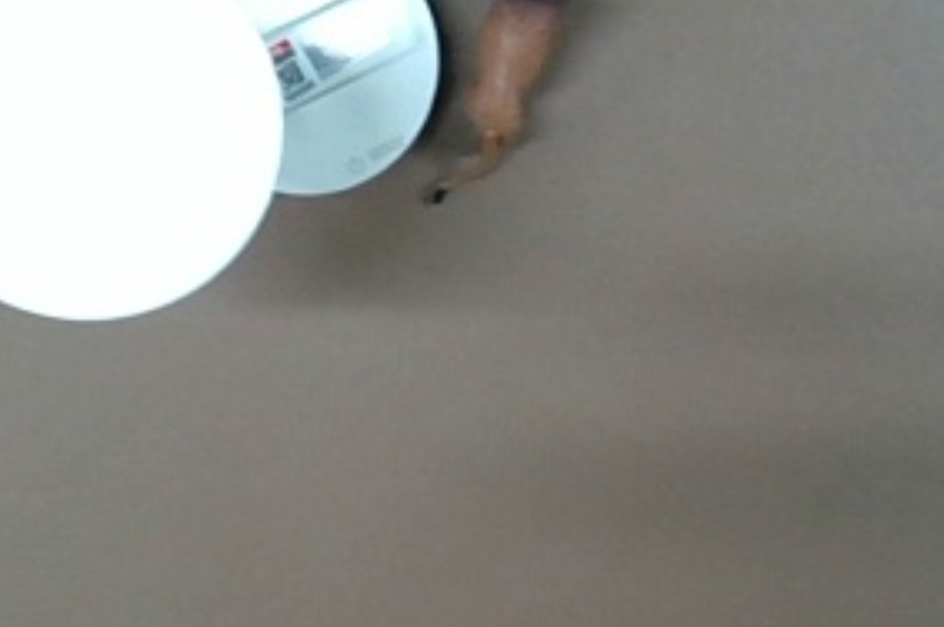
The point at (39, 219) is 9 inches above the work surface.
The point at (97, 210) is 9 inches above the work surface.
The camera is 24 inches above the work surface.
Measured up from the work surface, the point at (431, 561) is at 0 inches.
